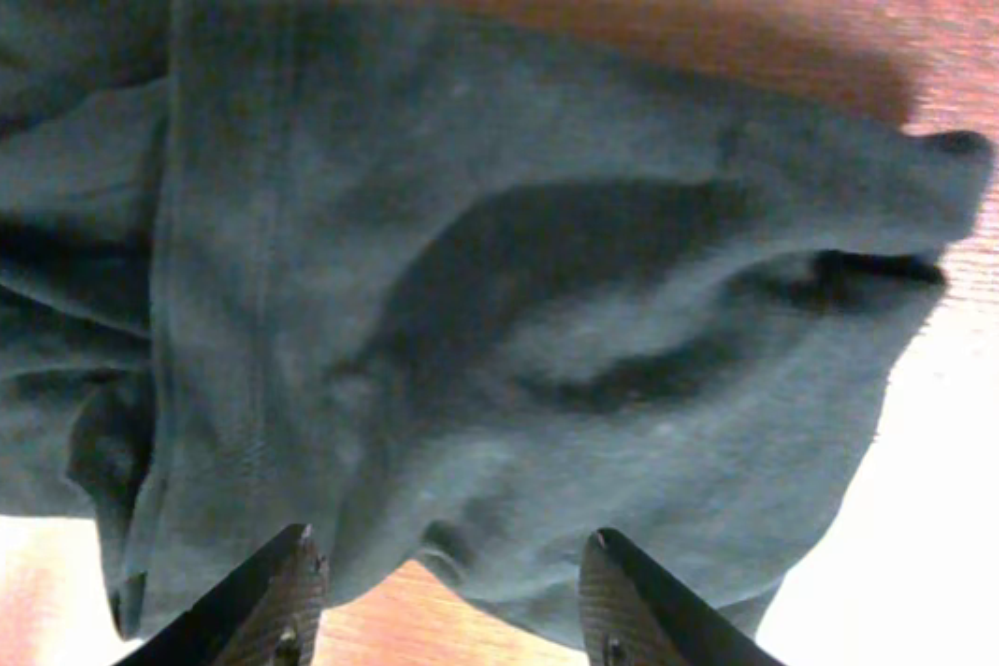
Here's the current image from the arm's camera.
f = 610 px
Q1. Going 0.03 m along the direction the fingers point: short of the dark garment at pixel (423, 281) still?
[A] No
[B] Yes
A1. [B] Yes

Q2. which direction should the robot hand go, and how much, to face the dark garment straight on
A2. 0.01 m left / 0.02 m up

